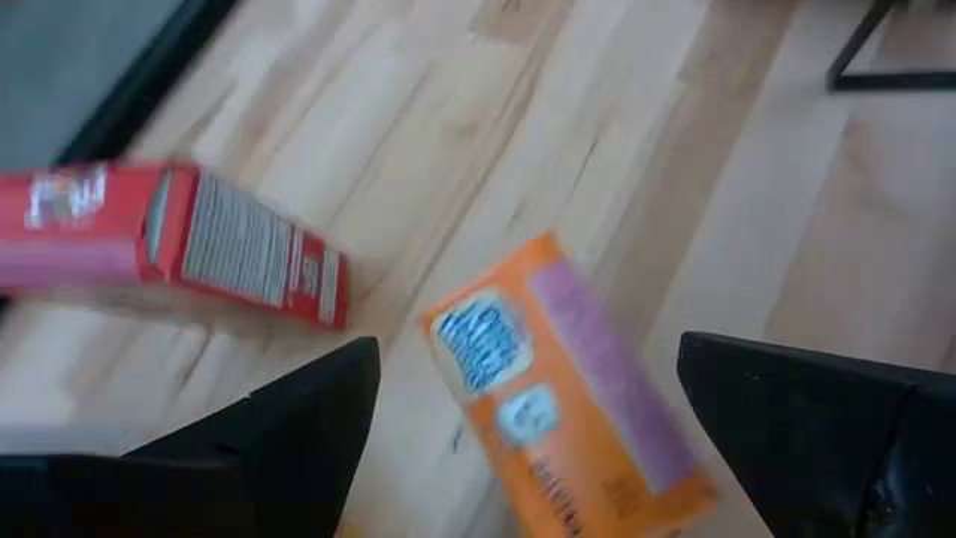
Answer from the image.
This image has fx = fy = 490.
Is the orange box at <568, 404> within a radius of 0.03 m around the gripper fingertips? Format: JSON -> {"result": true}
